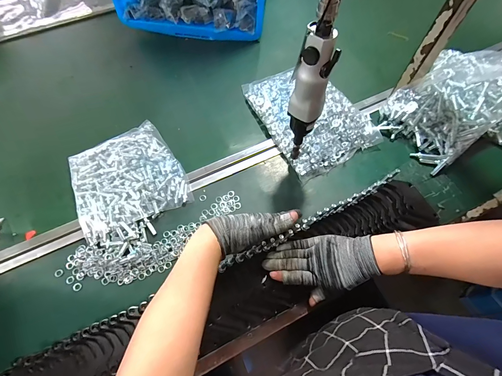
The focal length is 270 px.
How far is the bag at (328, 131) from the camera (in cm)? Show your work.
Edges: (282, 71), (343, 163)
True size: about 23.9 cm
Apparent size = sqrt((343 - 282)^2 + (163 - 71)^2) = 110 px
Depth = focal length * true size / apparent size = 270 * 23.9 / 110 = 58.7 cm
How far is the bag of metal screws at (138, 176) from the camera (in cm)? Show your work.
Edges: (77, 219), (184, 169)
True size: about 22.4 cm
Apparent size = sqrt((184 - 77)^2 + (219 - 169)^2) = 118 px
Depth = focal length * true size / apparent size = 270 * 22.4 / 118 = 51.3 cm
